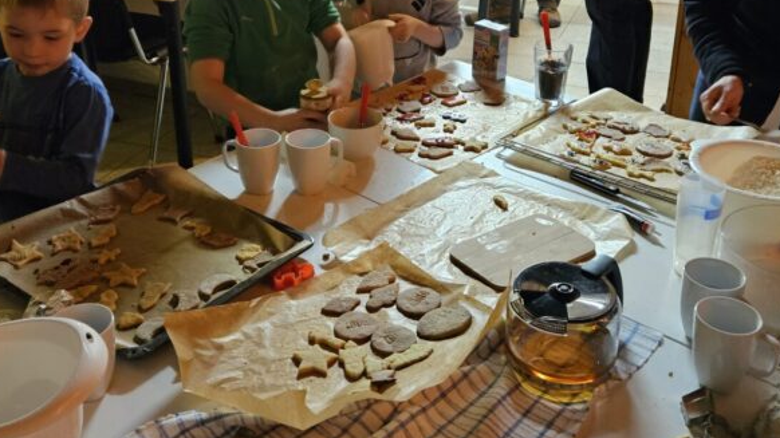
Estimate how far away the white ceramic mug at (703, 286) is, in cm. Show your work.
Edges: (691, 259), (691, 341)
Physical size ≈ 10.8 cm
Size in the image = 341 - 259 = 82 px
Focal length ≈ 850 px
Depth = focal length · physical size / size in the image = 850 · 10.8 / 82 = 112.0 cm
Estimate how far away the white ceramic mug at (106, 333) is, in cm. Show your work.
Edges: (62, 308), (101, 397)
Physical size ≈ 12.0 cm
Size in the image = √((101 - 62)² + (397 - 308)²) = 97 px
Depth = focal length · physical size / size in the image = 850 · 12.0 / 97 = 105.2 cm
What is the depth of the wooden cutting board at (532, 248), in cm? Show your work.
Edges: (462, 272), (578, 231)
Physical size ≈ 19.0 cm
Size in the image = √((578 - 462)² + (272 - 231)²) = 123 px
Depth = focal length · physical size / size in the image = 850 · 19.0 / 123 = 131.3 cm
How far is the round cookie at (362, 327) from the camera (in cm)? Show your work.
Edges: (334, 322), (379, 330)
Physical size ≈ 6.0 cm
Size in the image = √((379 - 334)² + (330 - 322)²) = 46 px
Depth = focal length · physical size / size in the image = 850 · 6.0 / 46 = 110.9 cm
